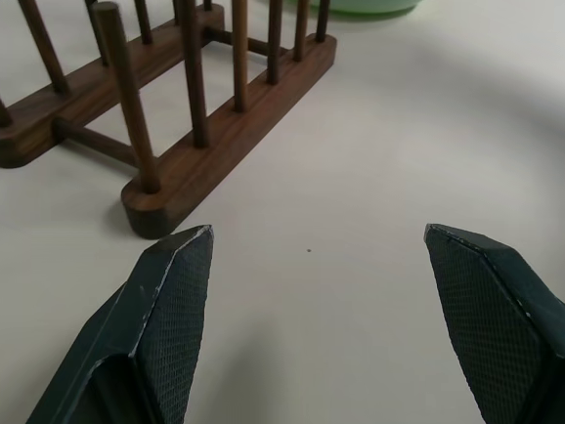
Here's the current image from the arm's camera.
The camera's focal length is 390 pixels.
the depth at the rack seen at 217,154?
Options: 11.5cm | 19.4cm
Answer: 19.4cm
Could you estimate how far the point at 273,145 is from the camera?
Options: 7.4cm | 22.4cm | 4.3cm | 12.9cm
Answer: 22.4cm
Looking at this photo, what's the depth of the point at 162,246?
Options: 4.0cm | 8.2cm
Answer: 8.2cm
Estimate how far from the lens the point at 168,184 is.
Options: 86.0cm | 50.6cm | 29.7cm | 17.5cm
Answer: 17.5cm
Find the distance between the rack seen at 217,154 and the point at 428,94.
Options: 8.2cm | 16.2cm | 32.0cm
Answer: 16.2cm
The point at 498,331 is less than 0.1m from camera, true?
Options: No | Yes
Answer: Yes
